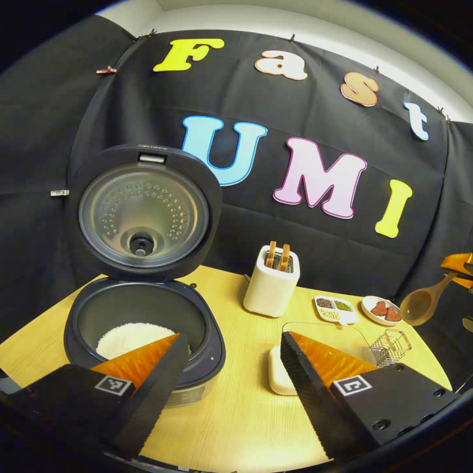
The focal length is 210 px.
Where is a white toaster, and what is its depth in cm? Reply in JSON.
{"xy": [270, 289], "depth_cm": 51.8}
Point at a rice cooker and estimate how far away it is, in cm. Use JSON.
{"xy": [143, 315], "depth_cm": 34.7}
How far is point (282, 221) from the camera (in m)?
0.771
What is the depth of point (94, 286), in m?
0.286
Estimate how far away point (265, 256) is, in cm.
60.3
